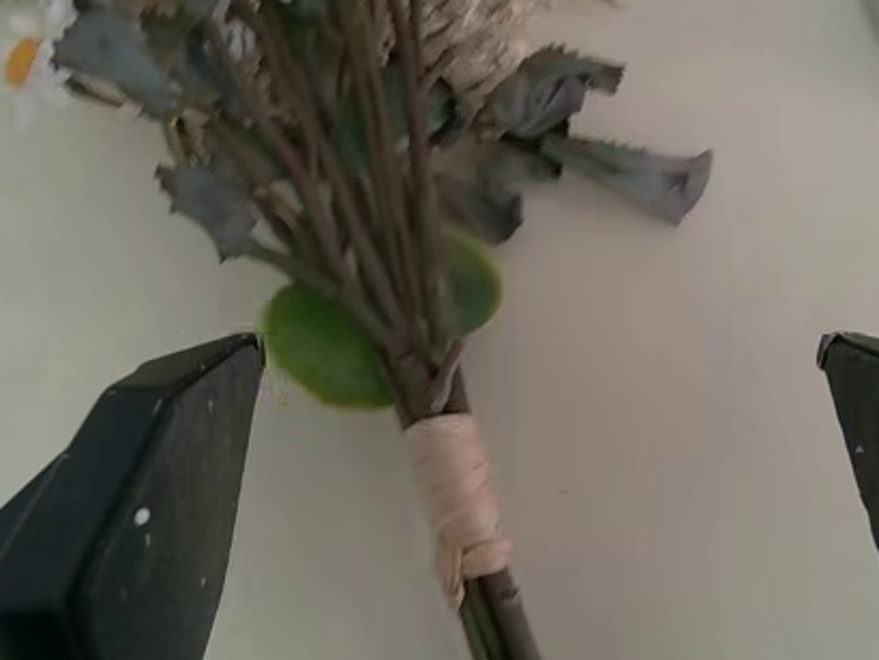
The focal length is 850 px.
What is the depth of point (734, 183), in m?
0.184
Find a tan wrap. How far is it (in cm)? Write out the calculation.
Location: (462, 496)
Edge pixels: (438, 416), (477, 574)
Span in pixels = √((477 - 438)² + (574 - 416)²) = 163 px
True span ≈ 2.7 cm
Depth = focal length × true span / span in pixels = 850 × 2.7 / 163 = 14.1 cm
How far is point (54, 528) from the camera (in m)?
0.062
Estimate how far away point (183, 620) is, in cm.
7.4
